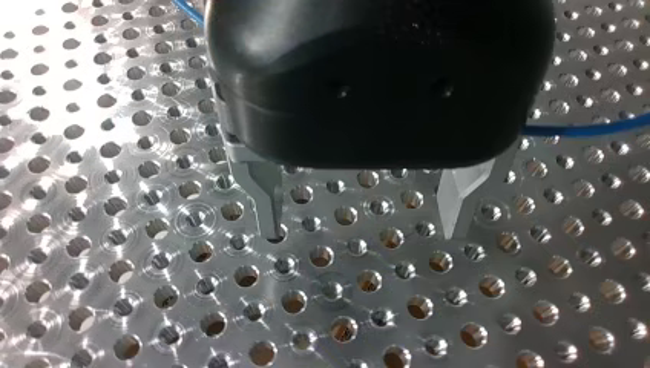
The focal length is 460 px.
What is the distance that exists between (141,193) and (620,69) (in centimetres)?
23.5

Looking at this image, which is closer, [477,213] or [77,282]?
[77,282]

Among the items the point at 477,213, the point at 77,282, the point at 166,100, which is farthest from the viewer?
the point at 166,100

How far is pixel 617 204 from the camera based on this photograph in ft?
0.632

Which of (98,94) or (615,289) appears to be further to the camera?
(98,94)

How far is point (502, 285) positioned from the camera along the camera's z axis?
0.566ft

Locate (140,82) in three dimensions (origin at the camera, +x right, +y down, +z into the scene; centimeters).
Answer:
(-8.8, -5.4, 21.7)

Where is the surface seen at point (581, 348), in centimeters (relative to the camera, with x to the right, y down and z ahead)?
(8.7, 5.2, 16.2)

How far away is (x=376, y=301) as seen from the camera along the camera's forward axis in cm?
16.8

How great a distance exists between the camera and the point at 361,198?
190 millimetres

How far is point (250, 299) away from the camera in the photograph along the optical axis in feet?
0.546

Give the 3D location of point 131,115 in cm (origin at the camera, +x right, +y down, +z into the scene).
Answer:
(-8.8, -3.7, 20.7)

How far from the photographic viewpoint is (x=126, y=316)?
16.2 centimetres

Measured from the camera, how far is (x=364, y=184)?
0.194 m

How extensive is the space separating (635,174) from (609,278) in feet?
0.180

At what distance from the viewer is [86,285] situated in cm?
16.7

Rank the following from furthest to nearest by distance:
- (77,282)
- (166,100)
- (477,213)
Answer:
(166,100) → (477,213) → (77,282)

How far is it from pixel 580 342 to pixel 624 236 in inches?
2.00

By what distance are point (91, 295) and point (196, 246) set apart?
0.129ft

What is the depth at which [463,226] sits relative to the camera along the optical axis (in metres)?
0.162

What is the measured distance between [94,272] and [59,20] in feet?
0.474

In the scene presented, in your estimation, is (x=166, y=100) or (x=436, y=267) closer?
(x=436, y=267)

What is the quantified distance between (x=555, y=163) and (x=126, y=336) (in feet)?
0.600
